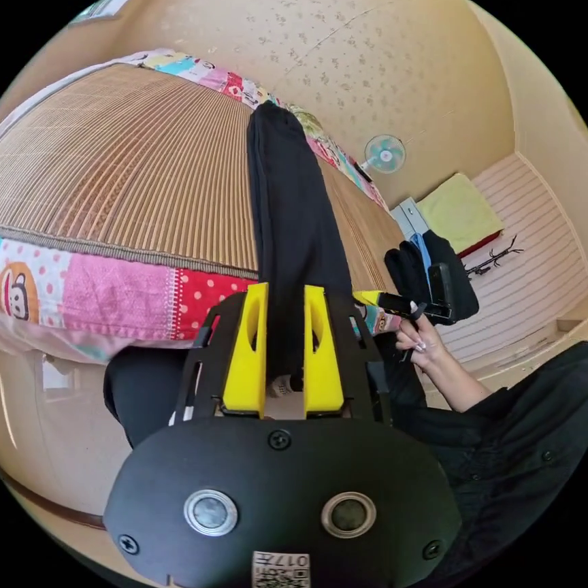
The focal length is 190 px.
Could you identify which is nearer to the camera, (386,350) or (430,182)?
(386,350)

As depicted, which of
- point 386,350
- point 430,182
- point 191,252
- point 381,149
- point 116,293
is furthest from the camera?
point 430,182

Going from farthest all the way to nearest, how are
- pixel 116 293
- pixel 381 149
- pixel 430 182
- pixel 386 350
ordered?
pixel 430 182 > pixel 381 149 > pixel 386 350 > pixel 116 293

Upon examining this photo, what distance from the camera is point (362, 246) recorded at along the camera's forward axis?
64.3 cm

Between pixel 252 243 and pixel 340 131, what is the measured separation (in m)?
1.77

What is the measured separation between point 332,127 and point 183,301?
1860mm

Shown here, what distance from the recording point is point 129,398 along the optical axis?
15.9 centimetres

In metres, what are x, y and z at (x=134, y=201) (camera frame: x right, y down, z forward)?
(-0.206, -0.119, 0.180)

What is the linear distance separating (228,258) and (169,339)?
0.13 metres

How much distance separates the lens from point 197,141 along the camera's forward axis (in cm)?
29.8

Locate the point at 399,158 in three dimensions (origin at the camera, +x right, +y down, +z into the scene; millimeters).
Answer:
(923, -1167, 1288)

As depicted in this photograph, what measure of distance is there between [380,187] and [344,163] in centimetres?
107.3

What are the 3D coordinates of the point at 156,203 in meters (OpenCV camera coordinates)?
(-0.185, -0.122, 0.202)

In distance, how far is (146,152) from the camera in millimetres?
210

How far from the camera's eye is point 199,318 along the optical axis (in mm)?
204

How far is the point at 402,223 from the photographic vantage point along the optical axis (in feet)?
6.99

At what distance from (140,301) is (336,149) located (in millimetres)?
1731

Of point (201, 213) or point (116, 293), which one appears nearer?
point (116, 293)

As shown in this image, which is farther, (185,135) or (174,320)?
(185,135)

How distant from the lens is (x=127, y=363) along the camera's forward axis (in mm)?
176

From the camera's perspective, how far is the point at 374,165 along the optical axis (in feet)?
4.62

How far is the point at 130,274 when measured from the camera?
0.16 metres

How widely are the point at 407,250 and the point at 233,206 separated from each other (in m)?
0.72
